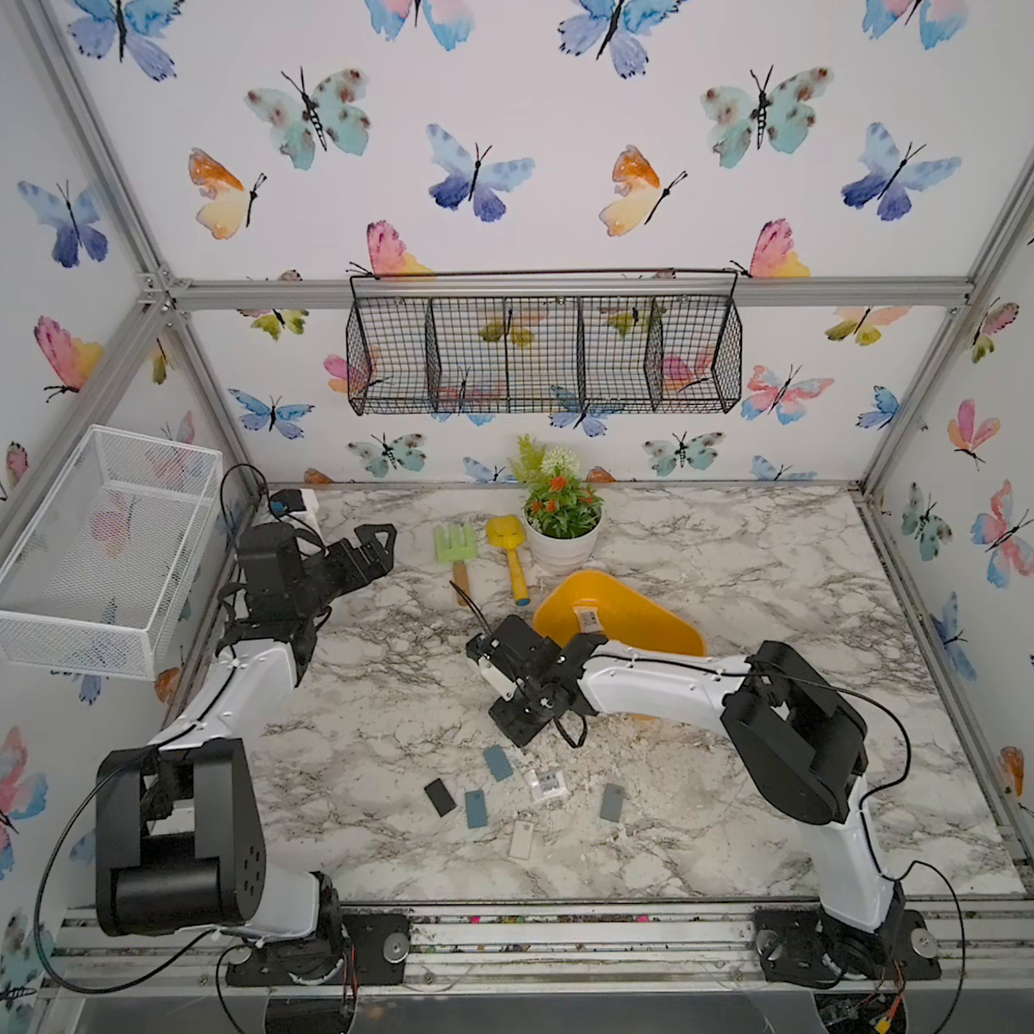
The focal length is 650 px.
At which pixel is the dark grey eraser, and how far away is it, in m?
(439, 796), 0.868 m
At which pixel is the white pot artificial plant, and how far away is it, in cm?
(562, 513), 98.6 cm
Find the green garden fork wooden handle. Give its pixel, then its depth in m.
(452, 548), 1.137 m
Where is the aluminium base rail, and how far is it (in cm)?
(666, 946), 76.7 cm
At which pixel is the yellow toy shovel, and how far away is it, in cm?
(507, 532), 113.6 cm
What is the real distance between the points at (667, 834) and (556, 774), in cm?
16.1
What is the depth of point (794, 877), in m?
0.807
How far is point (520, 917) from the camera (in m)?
0.782
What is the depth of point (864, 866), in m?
0.592
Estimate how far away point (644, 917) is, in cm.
78.4
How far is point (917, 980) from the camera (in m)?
0.739
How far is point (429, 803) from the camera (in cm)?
86.2
